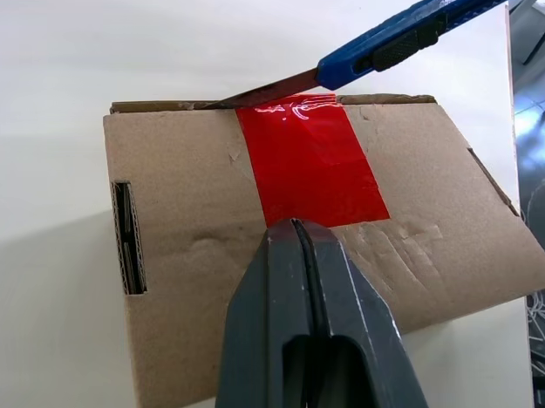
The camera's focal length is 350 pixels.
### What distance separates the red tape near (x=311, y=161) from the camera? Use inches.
4.9 in.

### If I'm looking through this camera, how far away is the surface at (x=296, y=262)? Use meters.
0.069 m.

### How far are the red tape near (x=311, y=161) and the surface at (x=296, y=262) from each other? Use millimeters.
61 mm.

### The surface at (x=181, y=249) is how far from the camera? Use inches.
3.8 in.

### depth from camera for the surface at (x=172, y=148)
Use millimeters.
112 mm.

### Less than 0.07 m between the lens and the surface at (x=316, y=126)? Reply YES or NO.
NO.

